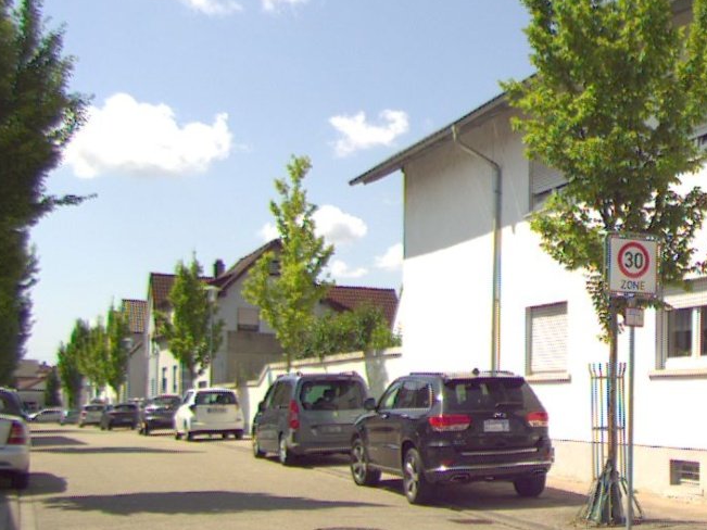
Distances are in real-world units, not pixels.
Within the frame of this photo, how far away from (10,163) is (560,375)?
8.46 metres

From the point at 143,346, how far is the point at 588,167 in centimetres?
6343

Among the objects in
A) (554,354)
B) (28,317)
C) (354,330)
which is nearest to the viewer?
(554,354)

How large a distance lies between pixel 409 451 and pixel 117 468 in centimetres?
760

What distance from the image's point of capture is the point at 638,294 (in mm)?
11423

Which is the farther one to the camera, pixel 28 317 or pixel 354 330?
pixel 28 317

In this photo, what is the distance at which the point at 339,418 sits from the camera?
859 inches

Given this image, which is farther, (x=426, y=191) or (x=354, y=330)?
(x=354, y=330)

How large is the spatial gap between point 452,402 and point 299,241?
51.1 feet

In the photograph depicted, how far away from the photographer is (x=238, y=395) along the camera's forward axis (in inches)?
1693

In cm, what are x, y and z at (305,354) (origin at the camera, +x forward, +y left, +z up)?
(3755, 151, -291)

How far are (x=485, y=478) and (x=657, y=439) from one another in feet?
8.27

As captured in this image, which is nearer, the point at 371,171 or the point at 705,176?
the point at 705,176

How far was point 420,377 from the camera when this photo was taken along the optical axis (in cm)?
2420

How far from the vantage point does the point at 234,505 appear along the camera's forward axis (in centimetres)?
1426

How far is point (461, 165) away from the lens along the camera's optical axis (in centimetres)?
2255

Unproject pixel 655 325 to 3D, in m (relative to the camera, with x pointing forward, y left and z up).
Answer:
(15.22, -4.36, -0.79)

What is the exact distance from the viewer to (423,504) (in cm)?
1460

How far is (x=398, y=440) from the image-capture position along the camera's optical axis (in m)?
15.1

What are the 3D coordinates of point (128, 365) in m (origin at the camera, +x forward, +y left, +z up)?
(83.59, 15.67, -7.17)

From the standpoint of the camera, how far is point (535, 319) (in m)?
19.1

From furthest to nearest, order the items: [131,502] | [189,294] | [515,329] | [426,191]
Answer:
[189,294], [426,191], [515,329], [131,502]

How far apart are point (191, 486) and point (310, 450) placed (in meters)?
5.19
